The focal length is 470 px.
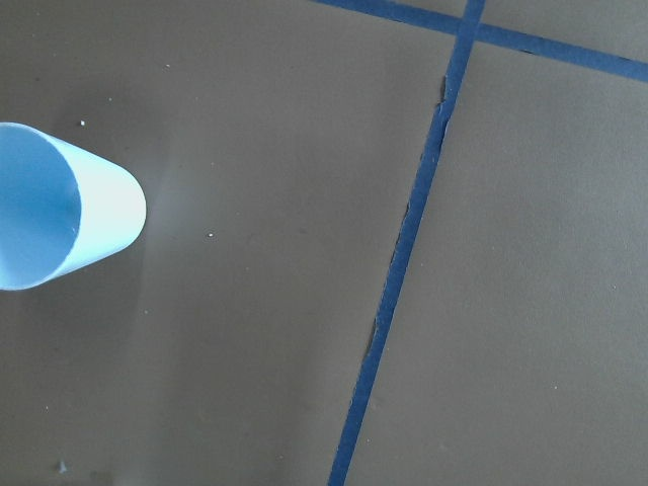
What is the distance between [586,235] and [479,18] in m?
0.141

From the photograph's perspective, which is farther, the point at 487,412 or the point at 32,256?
the point at 487,412

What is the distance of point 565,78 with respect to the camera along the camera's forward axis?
269 millimetres

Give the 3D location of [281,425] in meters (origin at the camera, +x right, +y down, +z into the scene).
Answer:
(-0.027, 0.117, 0.298)

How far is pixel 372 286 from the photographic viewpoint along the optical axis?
0.287 m

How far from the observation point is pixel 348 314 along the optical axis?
0.289 m

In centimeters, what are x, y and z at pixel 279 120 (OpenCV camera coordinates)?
(-2.8, -7.3, 28.5)

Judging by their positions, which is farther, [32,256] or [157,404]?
[157,404]

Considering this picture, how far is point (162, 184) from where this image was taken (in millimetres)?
294

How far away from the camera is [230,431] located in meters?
0.301

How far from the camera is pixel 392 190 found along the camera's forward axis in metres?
0.282

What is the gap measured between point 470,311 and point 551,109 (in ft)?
0.415

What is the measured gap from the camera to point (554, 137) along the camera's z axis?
0.271 m

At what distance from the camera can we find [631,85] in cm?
26.6

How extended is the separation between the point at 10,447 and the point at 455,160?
13.68 inches

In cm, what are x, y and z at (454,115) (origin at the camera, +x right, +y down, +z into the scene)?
(7.6, -7.4, 27.6)

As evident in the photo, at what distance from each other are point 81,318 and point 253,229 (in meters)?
0.129

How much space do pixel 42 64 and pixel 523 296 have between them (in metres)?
0.332

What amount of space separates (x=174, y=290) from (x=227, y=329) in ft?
0.138

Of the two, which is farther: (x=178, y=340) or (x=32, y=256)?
(x=178, y=340)

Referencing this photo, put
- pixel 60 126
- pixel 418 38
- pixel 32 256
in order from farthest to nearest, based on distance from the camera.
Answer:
pixel 60 126
pixel 418 38
pixel 32 256

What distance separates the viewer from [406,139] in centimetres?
27.9

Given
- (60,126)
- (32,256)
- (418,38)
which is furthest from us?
(60,126)
